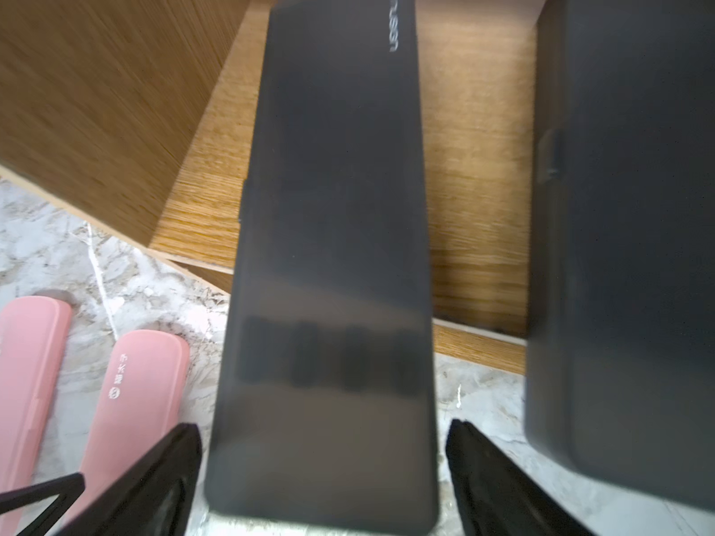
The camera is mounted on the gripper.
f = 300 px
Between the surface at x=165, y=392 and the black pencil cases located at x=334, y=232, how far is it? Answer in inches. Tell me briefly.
I get 10.2 inches.
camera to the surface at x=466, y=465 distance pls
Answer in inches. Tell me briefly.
Close to 3.8 inches.
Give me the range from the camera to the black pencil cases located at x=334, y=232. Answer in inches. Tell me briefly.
Close to 4.2 inches.
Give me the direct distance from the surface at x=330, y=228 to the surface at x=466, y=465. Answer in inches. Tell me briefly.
It comes to 3.2 inches.
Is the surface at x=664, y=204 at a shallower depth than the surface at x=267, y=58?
yes
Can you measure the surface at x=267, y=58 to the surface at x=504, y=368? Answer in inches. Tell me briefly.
Roughly 10.3 inches.
